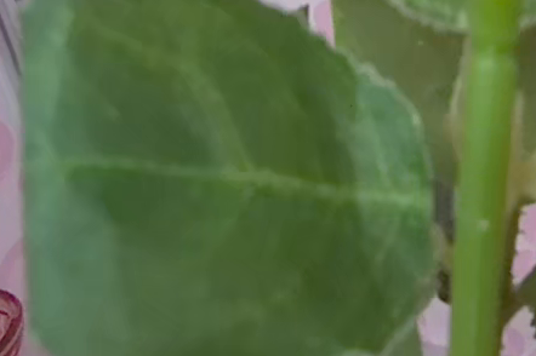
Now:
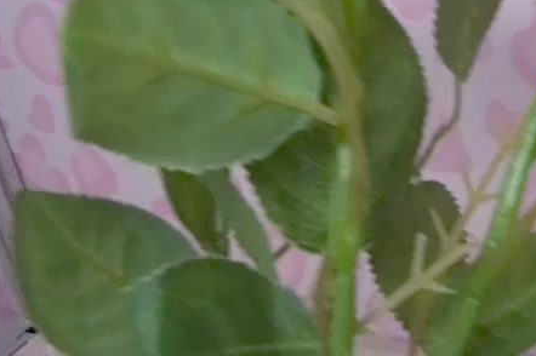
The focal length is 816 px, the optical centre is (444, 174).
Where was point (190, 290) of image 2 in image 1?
moved
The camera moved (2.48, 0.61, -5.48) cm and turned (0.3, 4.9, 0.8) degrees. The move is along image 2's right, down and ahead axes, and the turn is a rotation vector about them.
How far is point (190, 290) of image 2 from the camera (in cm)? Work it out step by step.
Same point in image 1: it moved, so can't triangulate
Depth by eye ≈ 15.0 cm
